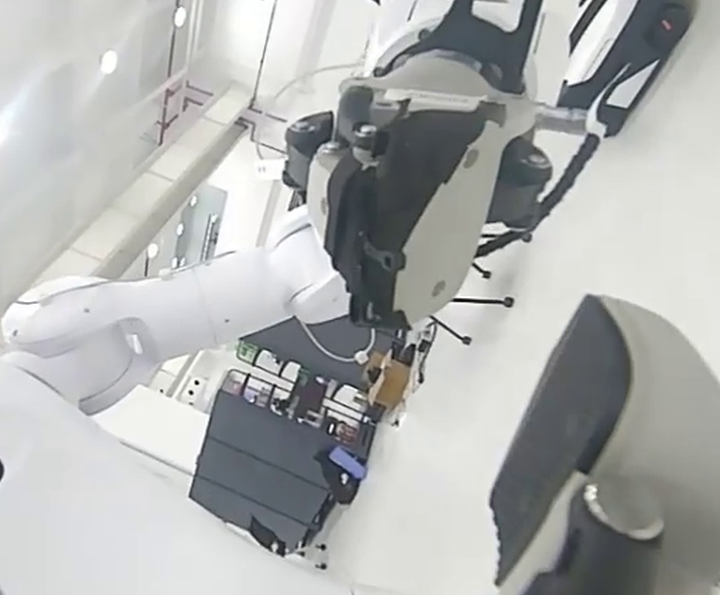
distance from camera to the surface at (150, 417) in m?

5.89

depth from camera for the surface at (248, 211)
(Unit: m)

7.72

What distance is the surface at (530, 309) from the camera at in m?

3.24

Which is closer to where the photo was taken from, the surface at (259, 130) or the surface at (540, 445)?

surface at (540, 445)

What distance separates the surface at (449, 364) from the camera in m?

4.24

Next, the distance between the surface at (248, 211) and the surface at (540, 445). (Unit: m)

7.87

